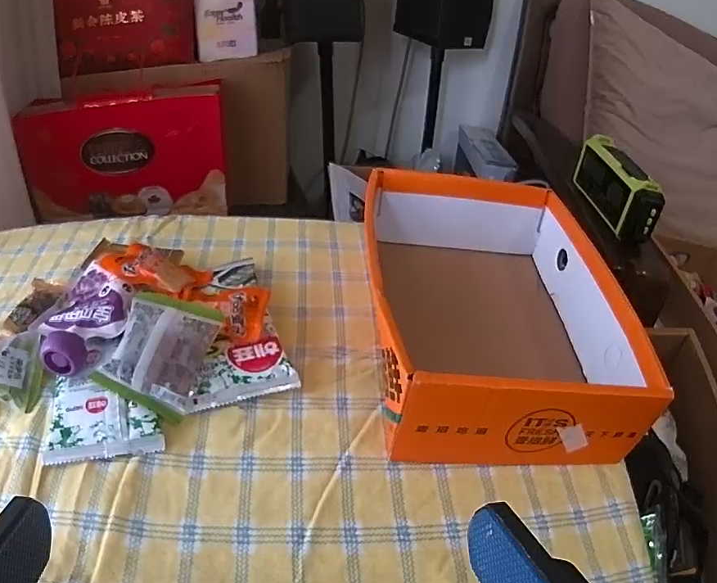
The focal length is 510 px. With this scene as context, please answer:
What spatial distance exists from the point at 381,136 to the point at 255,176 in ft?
1.45

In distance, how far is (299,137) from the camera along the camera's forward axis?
1.10 m

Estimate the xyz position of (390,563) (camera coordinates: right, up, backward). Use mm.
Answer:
(21, -140, -236)

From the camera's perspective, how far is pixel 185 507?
0.807 ft

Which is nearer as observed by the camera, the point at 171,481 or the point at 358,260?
the point at 171,481

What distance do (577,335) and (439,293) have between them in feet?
0.40

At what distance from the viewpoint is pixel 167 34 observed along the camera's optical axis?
668 mm

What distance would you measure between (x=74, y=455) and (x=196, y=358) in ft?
0.32

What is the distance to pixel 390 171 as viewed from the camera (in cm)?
43.3

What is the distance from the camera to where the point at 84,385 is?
288 mm

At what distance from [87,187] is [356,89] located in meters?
0.65

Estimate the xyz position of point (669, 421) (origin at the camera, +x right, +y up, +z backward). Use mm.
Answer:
(392, -140, -523)

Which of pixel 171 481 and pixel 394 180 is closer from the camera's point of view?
pixel 171 481

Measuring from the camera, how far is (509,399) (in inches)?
10.01

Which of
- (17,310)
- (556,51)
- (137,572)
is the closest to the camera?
(137,572)

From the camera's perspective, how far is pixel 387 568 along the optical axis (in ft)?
0.77

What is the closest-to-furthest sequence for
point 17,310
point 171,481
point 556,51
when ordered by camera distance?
point 171,481 → point 17,310 → point 556,51

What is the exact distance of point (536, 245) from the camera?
0.47 meters

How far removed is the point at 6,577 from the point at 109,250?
0.38 meters

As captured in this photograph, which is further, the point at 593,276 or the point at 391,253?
the point at 391,253

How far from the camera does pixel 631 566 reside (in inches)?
9.50

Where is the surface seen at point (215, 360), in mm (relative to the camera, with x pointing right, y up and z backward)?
(-94, -45, -321)

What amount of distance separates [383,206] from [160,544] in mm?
330
